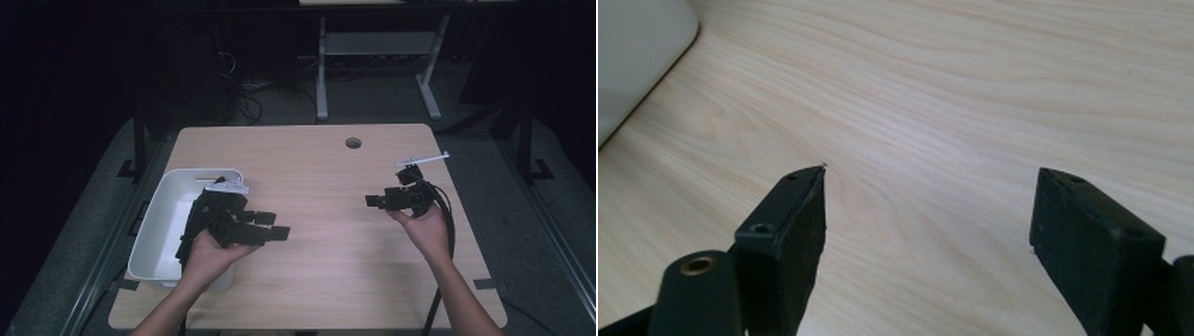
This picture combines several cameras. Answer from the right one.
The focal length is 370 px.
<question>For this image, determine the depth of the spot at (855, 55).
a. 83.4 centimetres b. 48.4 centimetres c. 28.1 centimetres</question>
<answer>c</answer>
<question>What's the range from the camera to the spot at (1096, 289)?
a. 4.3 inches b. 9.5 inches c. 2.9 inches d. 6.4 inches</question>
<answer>c</answer>
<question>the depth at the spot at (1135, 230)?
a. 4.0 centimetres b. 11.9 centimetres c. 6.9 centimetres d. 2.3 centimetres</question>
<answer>c</answer>
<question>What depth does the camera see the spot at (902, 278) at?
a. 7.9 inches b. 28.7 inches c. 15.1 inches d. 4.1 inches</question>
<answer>a</answer>
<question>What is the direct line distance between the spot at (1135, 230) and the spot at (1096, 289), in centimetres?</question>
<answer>1.5 centimetres</answer>
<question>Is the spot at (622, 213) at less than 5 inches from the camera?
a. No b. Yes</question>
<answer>a</answer>
